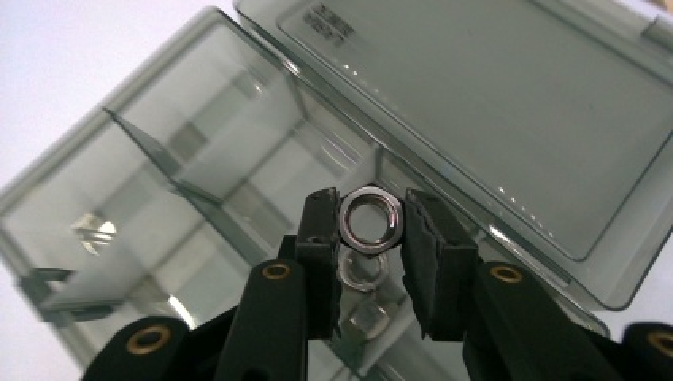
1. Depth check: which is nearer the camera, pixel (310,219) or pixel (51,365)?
pixel (310,219)
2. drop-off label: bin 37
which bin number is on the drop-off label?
bin 37
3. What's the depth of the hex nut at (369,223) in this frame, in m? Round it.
0.16
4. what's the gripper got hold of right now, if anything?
a metal hex nut
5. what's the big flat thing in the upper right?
clear plastic box lid
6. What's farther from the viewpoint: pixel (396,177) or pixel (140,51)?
pixel (140,51)
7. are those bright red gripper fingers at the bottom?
no, they're black
